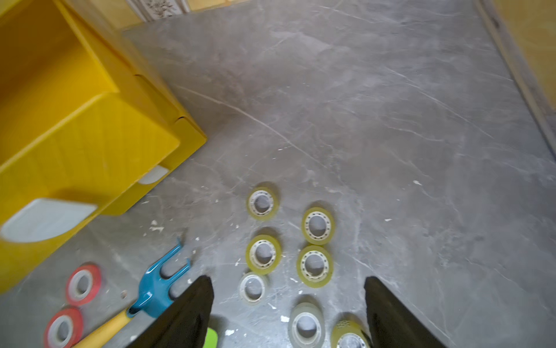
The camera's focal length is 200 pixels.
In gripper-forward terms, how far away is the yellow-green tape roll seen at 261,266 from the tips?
about 12.6 centimetres

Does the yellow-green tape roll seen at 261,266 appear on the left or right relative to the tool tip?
left

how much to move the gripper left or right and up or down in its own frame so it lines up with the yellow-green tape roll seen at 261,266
left: 3.2 centimetres, then down: 13.7 centimetres

